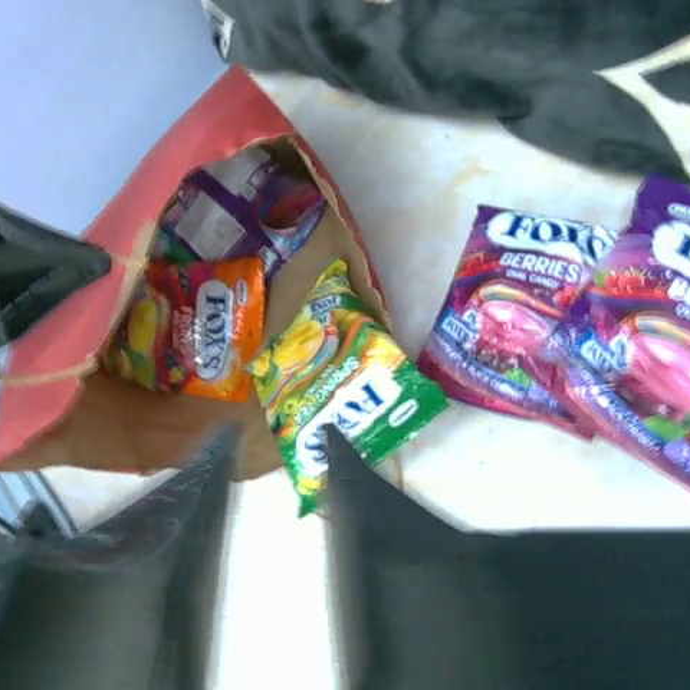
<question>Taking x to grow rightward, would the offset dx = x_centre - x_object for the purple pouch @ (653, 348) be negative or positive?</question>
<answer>Negative</answer>
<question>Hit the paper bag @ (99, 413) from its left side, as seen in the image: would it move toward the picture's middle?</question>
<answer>Yes</answer>
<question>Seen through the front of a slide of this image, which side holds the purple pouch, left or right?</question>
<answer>Right</answer>
